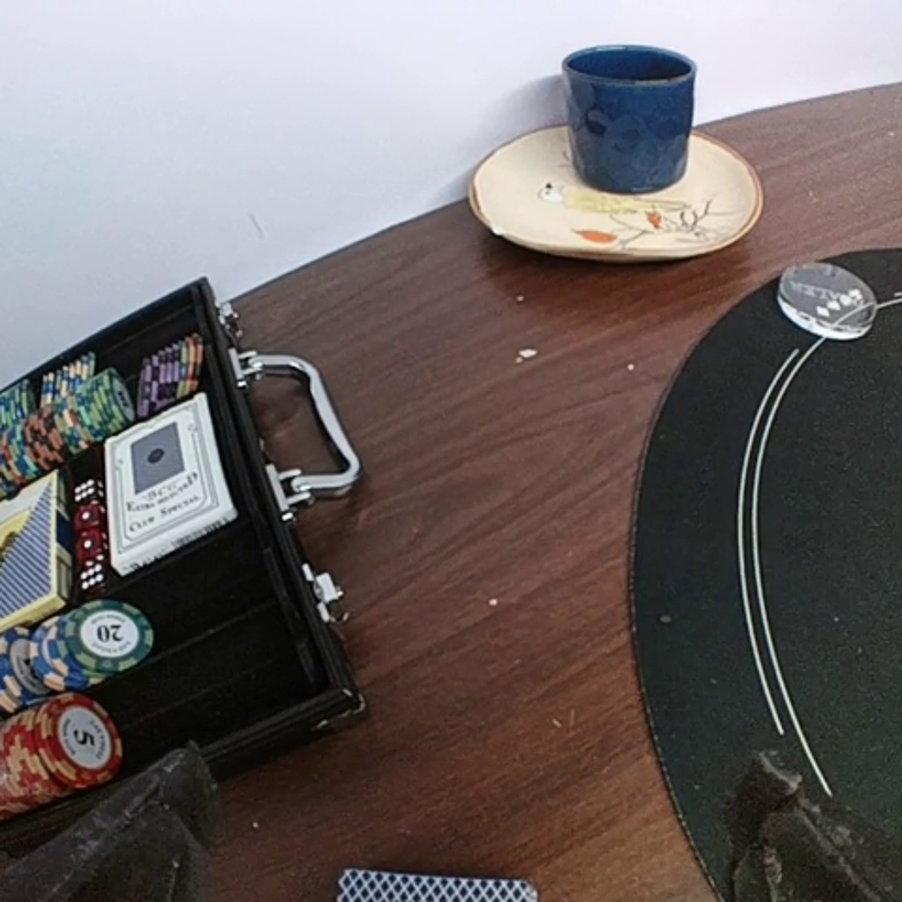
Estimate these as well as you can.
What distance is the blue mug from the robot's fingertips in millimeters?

381

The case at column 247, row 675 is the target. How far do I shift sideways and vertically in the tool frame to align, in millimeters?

left by 90 / down by 86

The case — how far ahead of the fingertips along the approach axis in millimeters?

117

